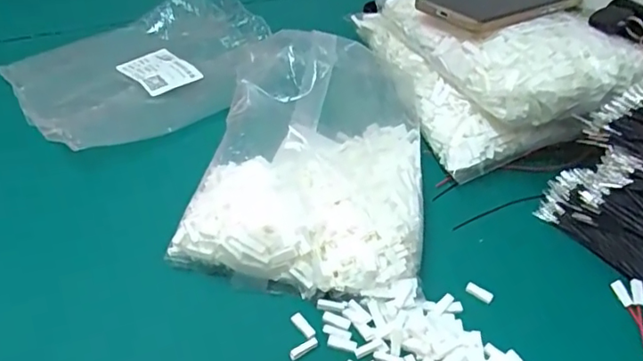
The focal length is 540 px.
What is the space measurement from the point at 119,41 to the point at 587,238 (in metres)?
0.501

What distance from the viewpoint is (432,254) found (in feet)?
1.354

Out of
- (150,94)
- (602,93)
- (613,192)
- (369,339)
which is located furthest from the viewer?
(150,94)

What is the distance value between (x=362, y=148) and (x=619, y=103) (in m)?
0.204

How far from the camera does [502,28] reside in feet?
1.595

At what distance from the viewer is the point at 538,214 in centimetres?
46.5

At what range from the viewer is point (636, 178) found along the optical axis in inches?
16.18

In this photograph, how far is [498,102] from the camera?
0.450m

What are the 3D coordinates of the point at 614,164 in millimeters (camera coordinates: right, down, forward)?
(227, -13, 422)

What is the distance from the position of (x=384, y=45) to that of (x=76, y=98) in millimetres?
312

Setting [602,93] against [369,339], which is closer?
[369,339]

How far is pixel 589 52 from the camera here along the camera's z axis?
473 millimetres

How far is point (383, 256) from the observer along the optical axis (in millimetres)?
383

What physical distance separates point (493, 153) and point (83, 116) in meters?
0.375

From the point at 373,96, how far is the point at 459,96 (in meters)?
0.078

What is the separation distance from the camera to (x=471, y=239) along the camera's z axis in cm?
44.2

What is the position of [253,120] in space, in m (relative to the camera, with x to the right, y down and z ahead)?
(-0.056, -0.049, 0.447)

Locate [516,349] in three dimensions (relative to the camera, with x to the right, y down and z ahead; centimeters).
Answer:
(13.3, 11.5, 37.1)

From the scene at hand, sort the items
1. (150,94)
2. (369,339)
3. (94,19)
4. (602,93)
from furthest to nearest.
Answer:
(94,19) → (150,94) → (602,93) → (369,339)

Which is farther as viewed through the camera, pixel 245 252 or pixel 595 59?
pixel 595 59

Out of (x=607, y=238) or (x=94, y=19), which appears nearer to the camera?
(x=607, y=238)

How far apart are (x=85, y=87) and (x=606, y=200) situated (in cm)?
46.8

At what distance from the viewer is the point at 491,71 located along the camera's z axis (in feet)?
1.500
